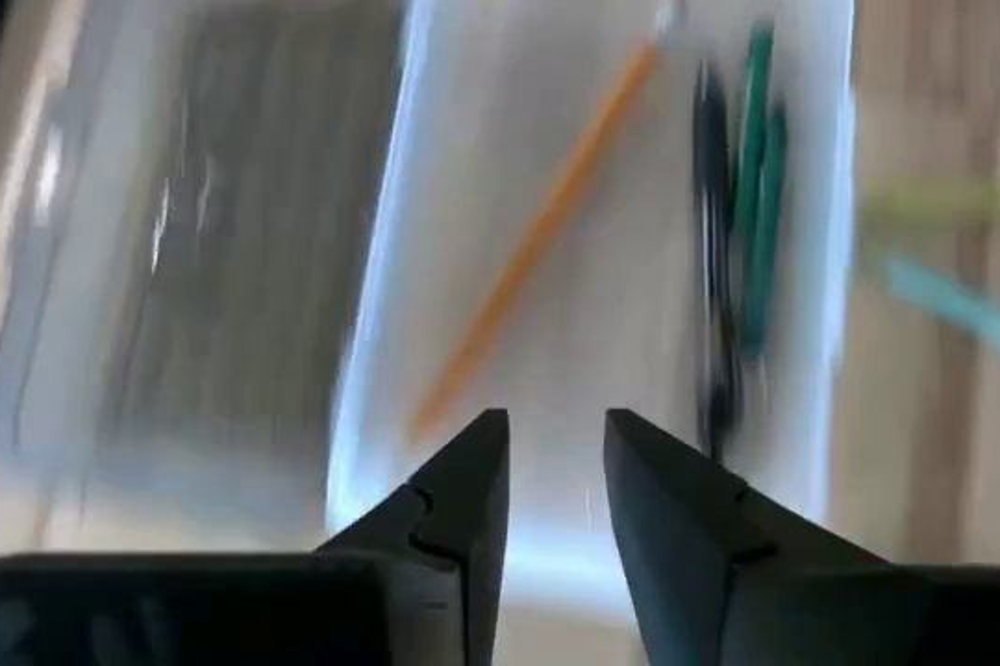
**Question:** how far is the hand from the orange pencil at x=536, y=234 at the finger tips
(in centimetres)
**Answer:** 12

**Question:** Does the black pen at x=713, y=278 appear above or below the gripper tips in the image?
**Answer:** above

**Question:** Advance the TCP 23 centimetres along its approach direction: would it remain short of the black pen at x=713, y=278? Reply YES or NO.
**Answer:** NO

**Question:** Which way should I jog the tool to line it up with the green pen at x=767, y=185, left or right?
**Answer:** right

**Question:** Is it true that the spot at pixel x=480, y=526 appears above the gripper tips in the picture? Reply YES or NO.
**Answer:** NO

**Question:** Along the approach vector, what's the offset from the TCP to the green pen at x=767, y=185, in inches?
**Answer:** 4

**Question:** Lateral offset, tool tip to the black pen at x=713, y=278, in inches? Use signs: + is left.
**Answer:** -2

